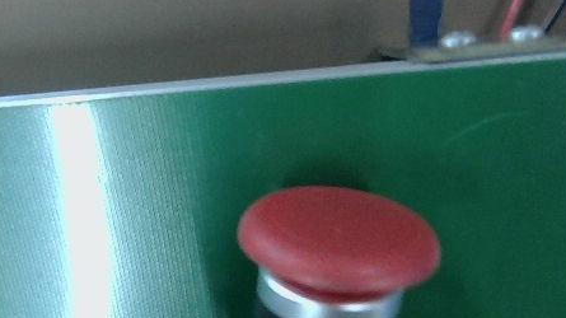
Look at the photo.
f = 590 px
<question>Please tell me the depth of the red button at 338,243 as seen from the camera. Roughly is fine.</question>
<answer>0.13m, roughly.</answer>
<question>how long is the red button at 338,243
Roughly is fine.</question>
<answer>Best guess, 0.05m.</answer>
